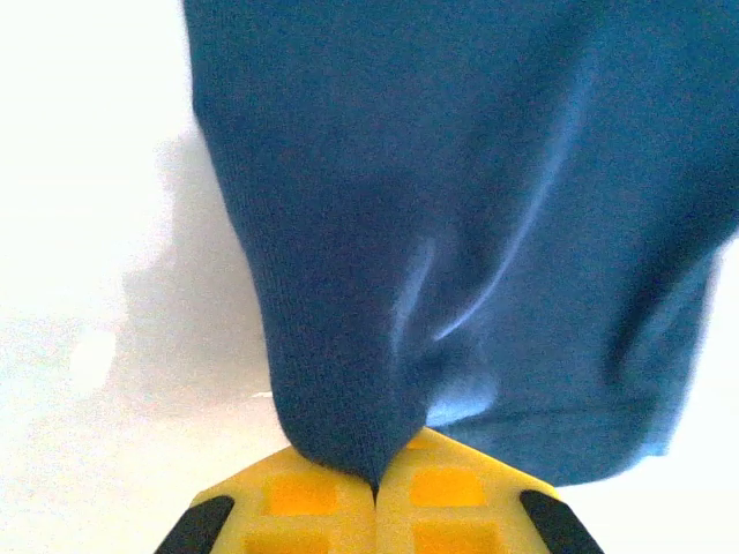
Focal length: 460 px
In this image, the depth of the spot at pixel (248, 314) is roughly 112 millimetres.
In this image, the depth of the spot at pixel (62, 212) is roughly 96 millimetres.
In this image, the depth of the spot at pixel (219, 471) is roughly 119 millimetres.
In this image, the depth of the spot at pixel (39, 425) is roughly 104 millimetres.
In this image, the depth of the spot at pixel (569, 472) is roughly 148 millimetres.
